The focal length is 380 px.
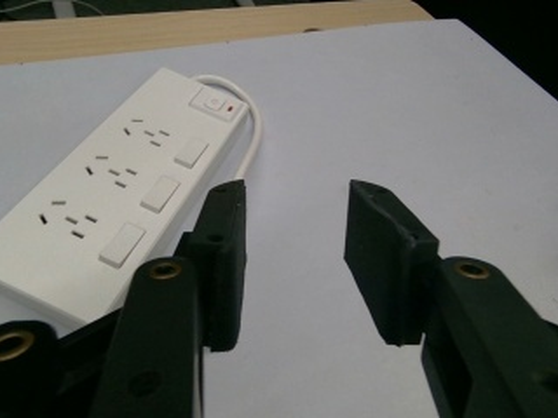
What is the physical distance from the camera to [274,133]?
13.49 inches

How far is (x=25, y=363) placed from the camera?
56mm

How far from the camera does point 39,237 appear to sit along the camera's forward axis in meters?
0.217

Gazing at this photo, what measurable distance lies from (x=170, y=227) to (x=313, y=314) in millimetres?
110

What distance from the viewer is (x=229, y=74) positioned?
37.6 cm

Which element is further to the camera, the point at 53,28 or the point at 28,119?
the point at 53,28

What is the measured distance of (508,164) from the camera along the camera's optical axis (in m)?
0.403

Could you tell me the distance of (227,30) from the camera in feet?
1.502

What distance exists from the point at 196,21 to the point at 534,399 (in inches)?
19.48

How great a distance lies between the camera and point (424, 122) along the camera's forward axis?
1.339 ft

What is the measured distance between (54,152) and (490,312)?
305 millimetres

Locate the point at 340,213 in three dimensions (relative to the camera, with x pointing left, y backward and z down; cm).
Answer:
(-5.0, -30.8, 0.4)

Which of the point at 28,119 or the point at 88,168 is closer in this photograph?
the point at 88,168

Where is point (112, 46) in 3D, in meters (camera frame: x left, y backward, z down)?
(0.177, -0.396, -0.173)

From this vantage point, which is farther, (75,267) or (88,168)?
(88,168)

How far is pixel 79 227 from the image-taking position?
22.6 cm

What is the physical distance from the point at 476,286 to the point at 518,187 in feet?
1.238

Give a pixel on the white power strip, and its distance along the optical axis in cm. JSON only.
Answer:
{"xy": [107, 197], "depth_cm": 24.1}
